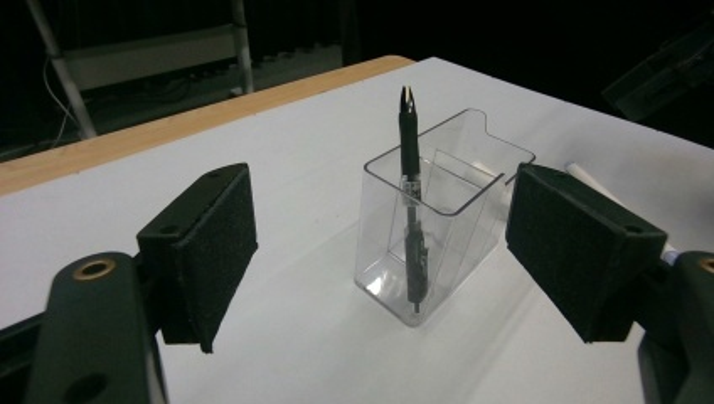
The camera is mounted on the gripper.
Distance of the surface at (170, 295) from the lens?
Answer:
About 7.3 centimetres.
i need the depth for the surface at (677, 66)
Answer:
About 28.4 centimetres.
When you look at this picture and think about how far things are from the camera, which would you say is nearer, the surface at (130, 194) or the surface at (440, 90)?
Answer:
The surface at (130, 194).
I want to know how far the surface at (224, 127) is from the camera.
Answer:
About 44.4 centimetres.
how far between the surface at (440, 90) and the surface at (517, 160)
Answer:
About 34.0 centimetres.
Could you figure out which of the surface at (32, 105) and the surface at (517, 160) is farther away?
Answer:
The surface at (32, 105).
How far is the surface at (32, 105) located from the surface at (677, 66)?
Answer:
About 197.4 centimetres.
